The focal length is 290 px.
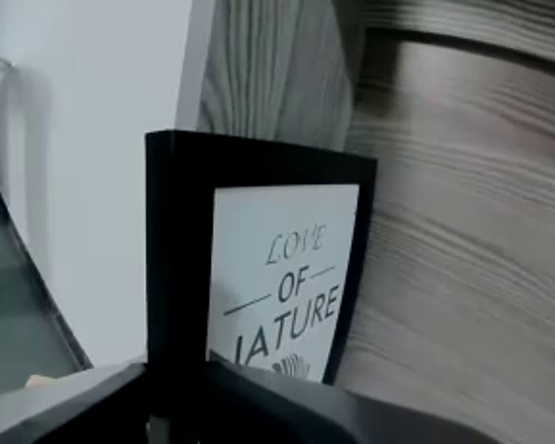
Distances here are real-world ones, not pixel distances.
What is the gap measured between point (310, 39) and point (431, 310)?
0.168 metres

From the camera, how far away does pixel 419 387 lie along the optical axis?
0.623 ft

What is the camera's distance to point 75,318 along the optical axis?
1.728 ft

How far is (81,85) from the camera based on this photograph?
1.302 ft

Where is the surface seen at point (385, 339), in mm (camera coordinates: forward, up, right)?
(201, -79, 77)

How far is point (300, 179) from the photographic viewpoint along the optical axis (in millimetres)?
125

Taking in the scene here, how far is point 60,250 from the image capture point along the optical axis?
543 millimetres

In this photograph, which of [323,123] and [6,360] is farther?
[6,360]

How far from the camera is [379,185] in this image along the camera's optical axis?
0.193m

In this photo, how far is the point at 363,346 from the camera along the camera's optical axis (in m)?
0.210

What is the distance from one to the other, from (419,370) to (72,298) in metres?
0.656

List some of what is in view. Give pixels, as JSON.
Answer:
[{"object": "grey wood shelf", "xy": [530, 220]}]

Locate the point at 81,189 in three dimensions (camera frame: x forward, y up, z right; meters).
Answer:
(0.438, 0.063, -0.347)

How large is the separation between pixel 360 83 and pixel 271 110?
10.1 centimetres

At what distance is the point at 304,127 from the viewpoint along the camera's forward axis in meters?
0.145

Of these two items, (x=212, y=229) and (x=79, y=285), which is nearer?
(x=212, y=229)

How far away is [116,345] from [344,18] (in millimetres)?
526
